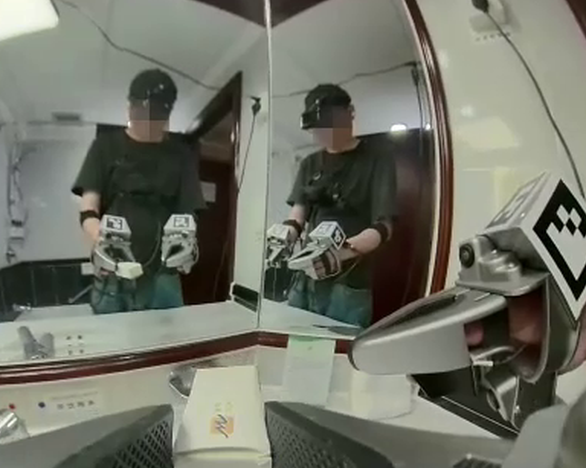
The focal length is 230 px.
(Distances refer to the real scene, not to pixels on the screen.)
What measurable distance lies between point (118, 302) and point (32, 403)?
2.156 ft

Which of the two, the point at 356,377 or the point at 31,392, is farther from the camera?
the point at 356,377

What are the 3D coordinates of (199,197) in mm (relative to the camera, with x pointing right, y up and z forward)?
(-371, 162, 901)

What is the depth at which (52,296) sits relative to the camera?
1.365 meters

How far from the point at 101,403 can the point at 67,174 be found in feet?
7.576

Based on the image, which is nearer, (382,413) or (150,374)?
(150,374)

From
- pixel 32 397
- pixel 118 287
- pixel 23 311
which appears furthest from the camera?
pixel 23 311

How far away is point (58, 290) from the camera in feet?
4.636

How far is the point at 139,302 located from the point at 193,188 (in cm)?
53.4

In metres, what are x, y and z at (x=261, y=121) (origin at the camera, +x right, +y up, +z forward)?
(-0.106, 0.461, 0.933)

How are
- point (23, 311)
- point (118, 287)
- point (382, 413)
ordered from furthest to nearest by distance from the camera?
point (23, 311) > point (118, 287) > point (382, 413)

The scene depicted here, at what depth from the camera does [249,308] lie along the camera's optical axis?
0.958m

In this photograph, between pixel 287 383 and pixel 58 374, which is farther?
pixel 287 383

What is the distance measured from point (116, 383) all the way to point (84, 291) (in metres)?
2.216

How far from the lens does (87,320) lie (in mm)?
599

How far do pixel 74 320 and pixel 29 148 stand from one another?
1.976m

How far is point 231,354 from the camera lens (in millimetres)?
392

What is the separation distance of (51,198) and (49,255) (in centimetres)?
54.6

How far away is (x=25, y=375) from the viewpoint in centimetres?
13.8

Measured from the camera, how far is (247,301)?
968mm

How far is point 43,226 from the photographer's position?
1324 mm

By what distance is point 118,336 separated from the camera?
55.1 centimetres

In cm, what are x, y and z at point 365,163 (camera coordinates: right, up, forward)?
(27.7, 26.6, 91.9)
